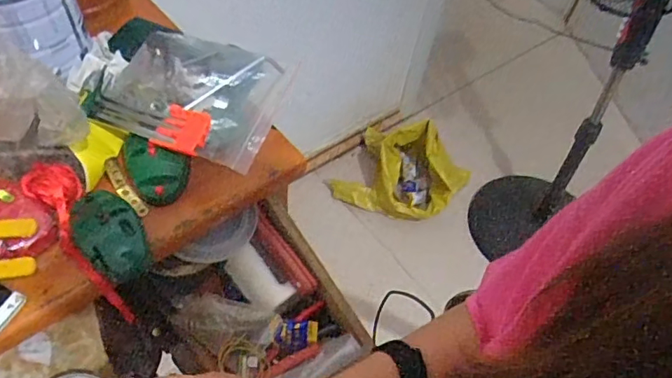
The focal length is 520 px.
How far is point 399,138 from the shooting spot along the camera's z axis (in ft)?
4.818

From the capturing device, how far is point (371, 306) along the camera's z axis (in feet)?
4.655

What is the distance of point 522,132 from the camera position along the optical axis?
6.202 feet

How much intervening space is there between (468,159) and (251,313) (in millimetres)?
1128

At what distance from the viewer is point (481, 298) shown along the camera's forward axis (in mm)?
451

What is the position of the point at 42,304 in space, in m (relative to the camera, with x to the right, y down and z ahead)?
(-0.284, 0.112, 0.496)

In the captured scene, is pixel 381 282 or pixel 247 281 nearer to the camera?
pixel 247 281

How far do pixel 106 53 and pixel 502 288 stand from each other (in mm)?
537

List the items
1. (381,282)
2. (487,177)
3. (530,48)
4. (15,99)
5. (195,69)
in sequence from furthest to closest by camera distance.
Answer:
1. (530,48)
2. (487,177)
3. (381,282)
4. (195,69)
5. (15,99)

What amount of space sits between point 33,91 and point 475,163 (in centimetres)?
134.3

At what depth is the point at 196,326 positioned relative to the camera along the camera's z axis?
0.653 meters

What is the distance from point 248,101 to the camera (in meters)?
0.613

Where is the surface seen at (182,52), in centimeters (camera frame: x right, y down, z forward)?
(-18.2, -16.1, 61.8)

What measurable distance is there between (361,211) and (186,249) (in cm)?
93.9

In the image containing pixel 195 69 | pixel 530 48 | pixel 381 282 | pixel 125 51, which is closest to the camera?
pixel 195 69

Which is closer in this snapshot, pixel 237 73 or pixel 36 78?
pixel 36 78

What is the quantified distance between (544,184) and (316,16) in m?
0.807

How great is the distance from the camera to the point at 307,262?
2.177 feet

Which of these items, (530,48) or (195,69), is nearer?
(195,69)

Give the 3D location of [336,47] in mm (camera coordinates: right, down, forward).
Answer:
(2, -434, 1615)

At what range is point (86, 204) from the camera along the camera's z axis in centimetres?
54.2

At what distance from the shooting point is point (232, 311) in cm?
64.1

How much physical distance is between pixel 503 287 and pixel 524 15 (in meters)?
1.735
